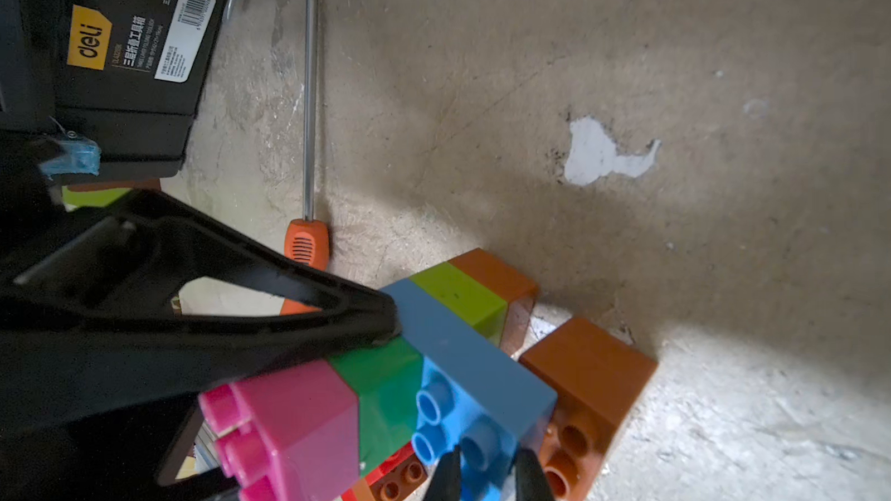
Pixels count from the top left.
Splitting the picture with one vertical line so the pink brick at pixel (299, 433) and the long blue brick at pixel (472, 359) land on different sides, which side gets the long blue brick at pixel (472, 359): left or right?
Right
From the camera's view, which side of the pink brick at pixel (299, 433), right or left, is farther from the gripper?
Left
